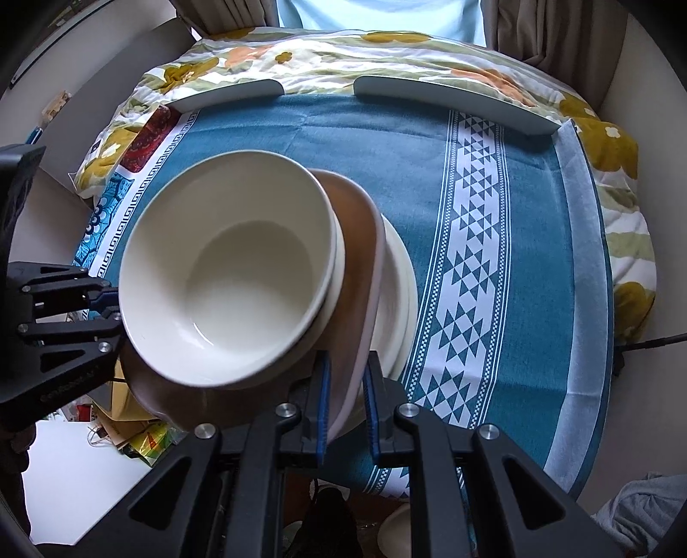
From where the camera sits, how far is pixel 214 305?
0.410 feet

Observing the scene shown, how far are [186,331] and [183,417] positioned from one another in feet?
0.147

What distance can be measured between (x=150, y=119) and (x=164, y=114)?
31mm

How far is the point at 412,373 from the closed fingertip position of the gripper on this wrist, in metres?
0.069

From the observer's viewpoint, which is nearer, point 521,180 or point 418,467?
point 418,467

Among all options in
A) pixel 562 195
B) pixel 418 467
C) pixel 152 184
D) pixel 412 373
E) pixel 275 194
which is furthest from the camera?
pixel 152 184

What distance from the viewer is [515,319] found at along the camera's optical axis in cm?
17.7

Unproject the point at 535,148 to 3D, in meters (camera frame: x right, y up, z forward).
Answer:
(0.234, 0.177, 0.225)

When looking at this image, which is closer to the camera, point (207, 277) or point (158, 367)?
point (158, 367)

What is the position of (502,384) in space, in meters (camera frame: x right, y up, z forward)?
(0.118, -0.069, 0.164)

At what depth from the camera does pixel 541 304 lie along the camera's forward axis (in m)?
0.177

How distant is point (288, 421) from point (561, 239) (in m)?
0.274

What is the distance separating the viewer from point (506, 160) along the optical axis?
0.738 ft

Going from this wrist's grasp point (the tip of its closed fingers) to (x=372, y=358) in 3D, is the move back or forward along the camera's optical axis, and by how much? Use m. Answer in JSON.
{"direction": "back", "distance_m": 0.025}

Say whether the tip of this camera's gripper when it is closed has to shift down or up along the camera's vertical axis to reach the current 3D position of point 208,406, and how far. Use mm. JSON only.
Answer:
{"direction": "down", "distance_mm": 20}

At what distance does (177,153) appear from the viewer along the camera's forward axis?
11.69 inches

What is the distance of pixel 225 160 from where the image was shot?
0.367ft

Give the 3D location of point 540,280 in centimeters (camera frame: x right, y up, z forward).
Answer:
(17.0, 1.0, 18.3)

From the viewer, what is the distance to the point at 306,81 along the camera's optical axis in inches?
23.58

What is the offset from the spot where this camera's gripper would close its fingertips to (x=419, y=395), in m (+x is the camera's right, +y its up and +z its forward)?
(0.051, -0.036, 0.042)

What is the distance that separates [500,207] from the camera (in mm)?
209

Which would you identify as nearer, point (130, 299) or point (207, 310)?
point (130, 299)

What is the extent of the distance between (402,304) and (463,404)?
9.4 centimetres

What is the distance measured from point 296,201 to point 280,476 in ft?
0.363

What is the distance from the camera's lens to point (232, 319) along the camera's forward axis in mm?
122

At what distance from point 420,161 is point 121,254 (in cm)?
37.3

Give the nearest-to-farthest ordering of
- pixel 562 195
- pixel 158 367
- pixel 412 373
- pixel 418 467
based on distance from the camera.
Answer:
1. pixel 418 467
2. pixel 158 367
3. pixel 412 373
4. pixel 562 195
